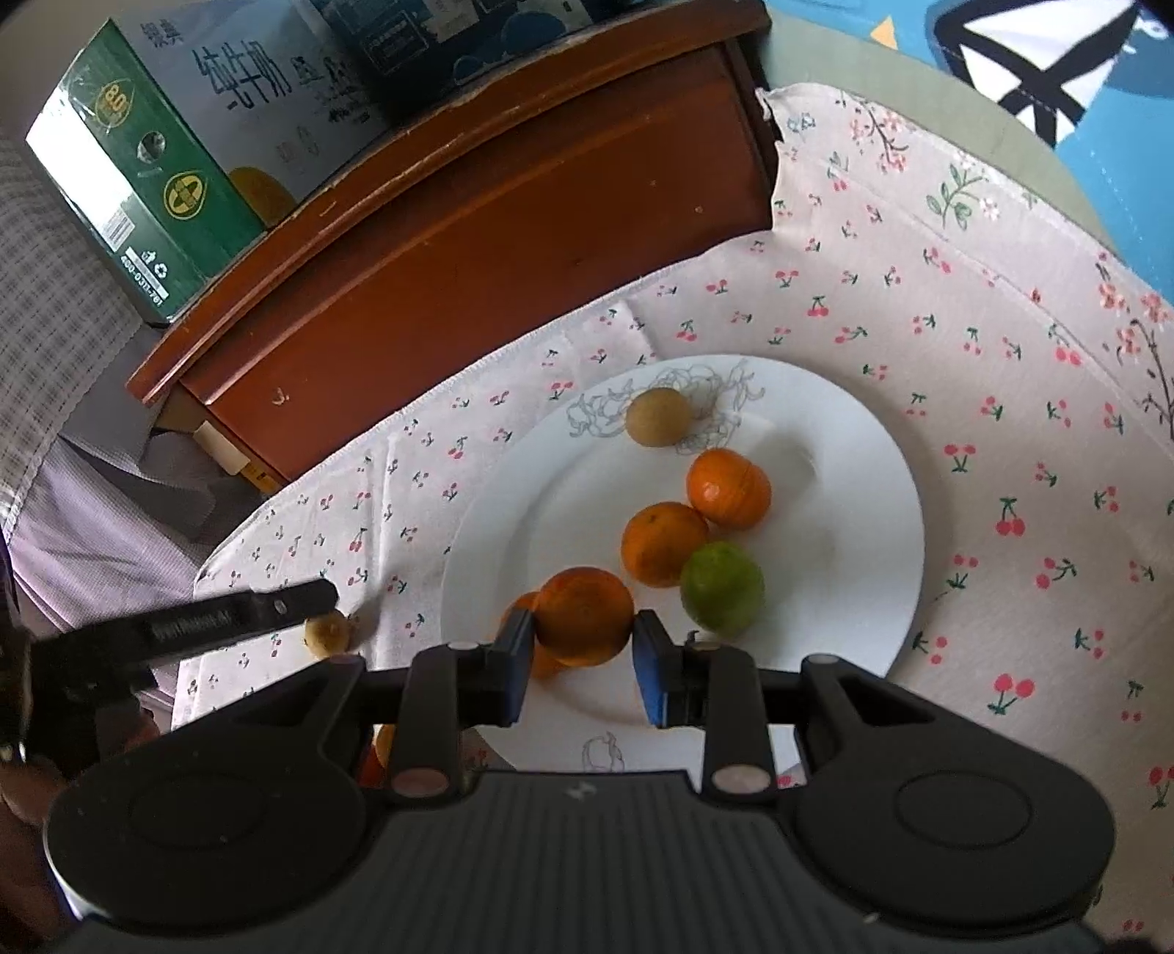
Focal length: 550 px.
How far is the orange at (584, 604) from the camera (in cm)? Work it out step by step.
Physical size ~ 2.6 cm
Edge pixels: (584, 567), (584, 665)
Size in the image = 665 - 567 = 98 px
Distance from the camera = focal length * physical size / size in the image = 550 * 2.6 / 98 = 14.6 cm
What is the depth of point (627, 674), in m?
0.195
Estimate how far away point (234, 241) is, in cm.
25.3
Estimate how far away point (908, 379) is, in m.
0.216
